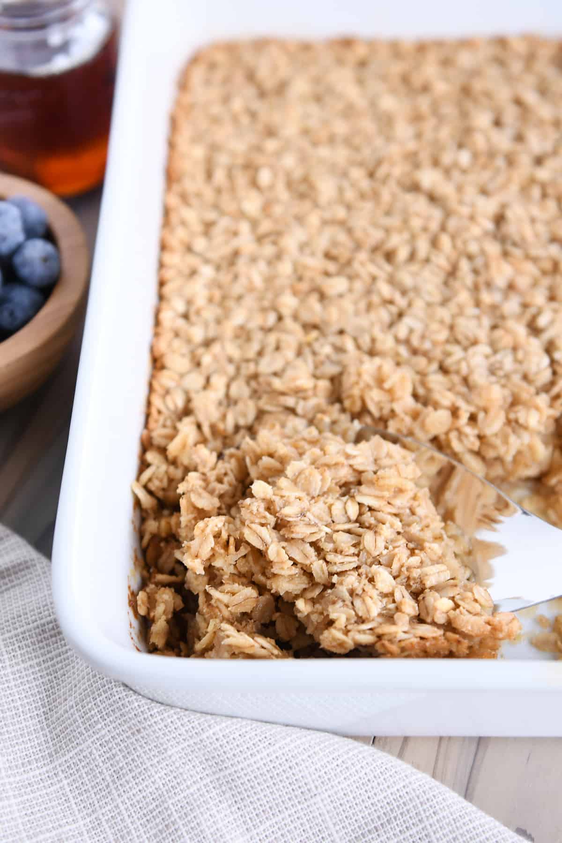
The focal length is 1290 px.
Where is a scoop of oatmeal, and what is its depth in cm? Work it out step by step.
Pixel: (331, 556)
Edge pixels: (183, 525), (516, 619)
Span in the image = sqrt((516 - 183)^2 + (619 - 525)^2) = 346 px
Real span: about 9.8 cm
Depth = focal length * real span / span in the image = 1290 * 9.8 / 346 = 36.5 cm
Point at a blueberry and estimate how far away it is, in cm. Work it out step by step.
Pixel: (37, 263)
Edge pixels: (24, 243), (51, 283)
Span in the image = sqrt((51 - 24)^2 + (283 - 243)^2) = 48 px
Real span: about 1.6 cm
Depth = focal length * real span / span in the image = 1290 * 1.6 / 48 = 43.0 cm
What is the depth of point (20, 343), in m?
0.411
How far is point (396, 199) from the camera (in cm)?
46.7
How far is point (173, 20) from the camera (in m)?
0.504
